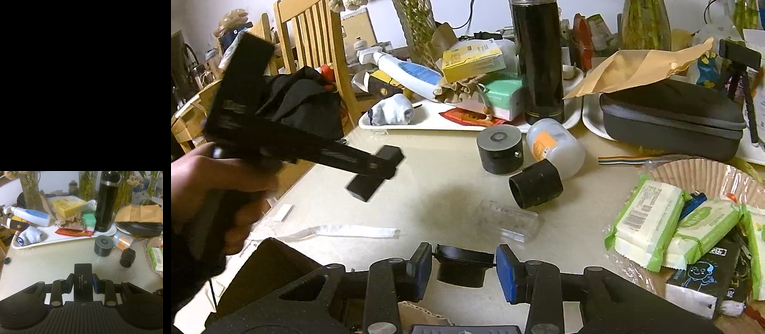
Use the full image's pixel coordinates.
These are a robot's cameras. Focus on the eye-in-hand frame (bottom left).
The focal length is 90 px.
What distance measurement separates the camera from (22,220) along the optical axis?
1.025 ft

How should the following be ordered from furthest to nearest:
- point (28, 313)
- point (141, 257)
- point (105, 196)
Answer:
1. point (141, 257)
2. point (105, 196)
3. point (28, 313)

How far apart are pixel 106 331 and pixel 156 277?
1.034ft

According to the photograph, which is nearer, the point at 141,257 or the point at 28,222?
the point at 141,257

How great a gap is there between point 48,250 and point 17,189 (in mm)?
898

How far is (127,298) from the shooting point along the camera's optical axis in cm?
6.3

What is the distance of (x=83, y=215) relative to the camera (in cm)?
31.6

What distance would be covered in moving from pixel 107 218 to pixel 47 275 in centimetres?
28.0

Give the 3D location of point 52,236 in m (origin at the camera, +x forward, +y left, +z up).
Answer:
(0.335, 0.107, 0.061)

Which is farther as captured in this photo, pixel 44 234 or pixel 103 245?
pixel 44 234

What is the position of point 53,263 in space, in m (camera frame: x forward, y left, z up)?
(0.266, 0.083, -0.031)

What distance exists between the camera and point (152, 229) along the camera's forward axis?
0.959 ft

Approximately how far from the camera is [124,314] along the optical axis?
1.81 inches

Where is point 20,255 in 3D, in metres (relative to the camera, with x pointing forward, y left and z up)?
(0.281, 0.219, -0.008)

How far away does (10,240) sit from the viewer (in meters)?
0.66

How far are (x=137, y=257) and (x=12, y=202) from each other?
3.807 feet

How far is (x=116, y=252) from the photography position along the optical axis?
0.984ft

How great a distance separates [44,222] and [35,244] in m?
0.11

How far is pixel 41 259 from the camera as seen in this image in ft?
0.89

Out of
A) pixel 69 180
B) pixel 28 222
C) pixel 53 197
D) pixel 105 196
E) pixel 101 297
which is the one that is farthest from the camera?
pixel 69 180

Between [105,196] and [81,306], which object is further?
[105,196]

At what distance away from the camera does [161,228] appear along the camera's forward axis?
29.3 cm

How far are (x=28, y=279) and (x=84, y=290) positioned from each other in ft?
0.61
